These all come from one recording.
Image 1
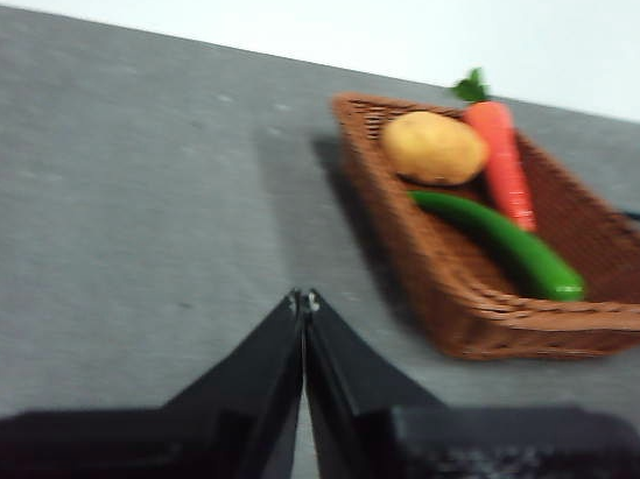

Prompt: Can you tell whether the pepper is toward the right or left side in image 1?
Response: right

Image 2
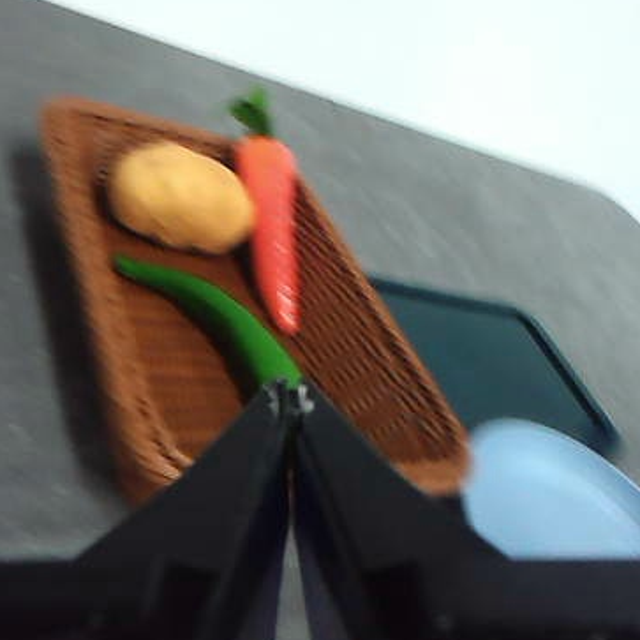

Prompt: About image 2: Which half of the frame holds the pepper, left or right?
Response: left

